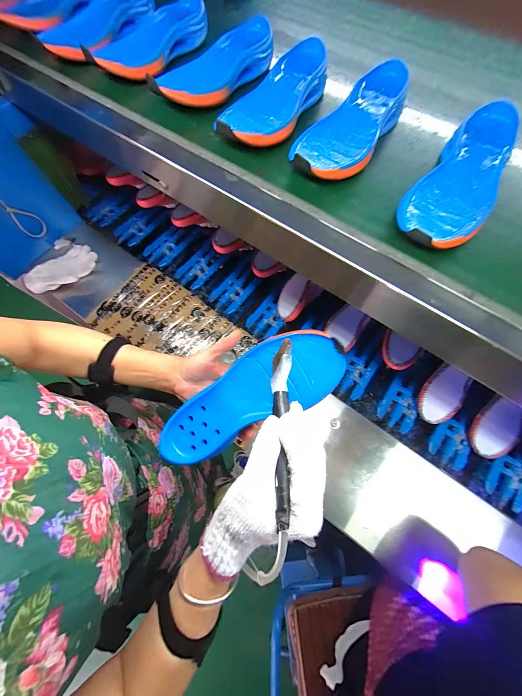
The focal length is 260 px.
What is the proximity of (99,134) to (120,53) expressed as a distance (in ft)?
0.557

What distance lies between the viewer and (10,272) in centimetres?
77.6

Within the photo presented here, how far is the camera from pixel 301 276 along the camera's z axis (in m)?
0.727

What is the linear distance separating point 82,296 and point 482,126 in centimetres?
97.0

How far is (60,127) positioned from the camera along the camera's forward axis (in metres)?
0.541

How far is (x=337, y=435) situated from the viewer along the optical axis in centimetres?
62.7

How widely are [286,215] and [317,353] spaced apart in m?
0.198

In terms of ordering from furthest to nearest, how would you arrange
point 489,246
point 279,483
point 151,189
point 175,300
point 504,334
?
point 151,189
point 175,300
point 489,246
point 504,334
point 279,483

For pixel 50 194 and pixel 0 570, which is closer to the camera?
pixel 0 570

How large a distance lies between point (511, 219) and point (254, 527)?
49.2 centimetres

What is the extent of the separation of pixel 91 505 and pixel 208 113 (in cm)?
55.1

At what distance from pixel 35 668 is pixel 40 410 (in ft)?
0.518

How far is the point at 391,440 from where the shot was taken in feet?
1.991

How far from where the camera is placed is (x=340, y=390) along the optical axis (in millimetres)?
687

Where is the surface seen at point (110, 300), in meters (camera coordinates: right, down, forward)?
(-0.426, -0.134, 0.743)

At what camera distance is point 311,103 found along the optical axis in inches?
17.00

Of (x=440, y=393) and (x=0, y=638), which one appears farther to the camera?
(x=440, y=393)

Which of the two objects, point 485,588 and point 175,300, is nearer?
point 485,588

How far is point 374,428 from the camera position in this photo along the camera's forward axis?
0.623 m

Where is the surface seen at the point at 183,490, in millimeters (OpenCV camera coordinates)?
(-130, 236, 438)

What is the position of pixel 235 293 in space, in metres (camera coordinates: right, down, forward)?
(-0.077, -0.163, 0.785)

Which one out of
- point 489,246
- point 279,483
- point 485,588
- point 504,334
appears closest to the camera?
point 279,483

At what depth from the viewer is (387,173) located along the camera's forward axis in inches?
15.20
